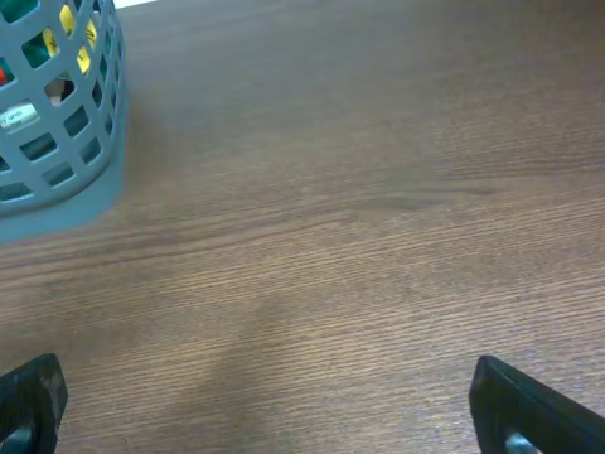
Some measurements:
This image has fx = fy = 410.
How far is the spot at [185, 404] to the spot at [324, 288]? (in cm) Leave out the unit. 9.7
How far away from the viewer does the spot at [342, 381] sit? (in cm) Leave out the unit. 20.6
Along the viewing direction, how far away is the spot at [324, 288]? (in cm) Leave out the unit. 23.9
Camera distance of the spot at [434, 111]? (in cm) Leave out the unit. 33.3
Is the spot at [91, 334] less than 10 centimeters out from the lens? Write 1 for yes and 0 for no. 0
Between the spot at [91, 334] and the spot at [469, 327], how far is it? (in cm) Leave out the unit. 21.0
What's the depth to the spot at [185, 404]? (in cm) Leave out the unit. 20.2
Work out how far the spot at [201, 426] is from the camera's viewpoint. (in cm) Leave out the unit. 19.5
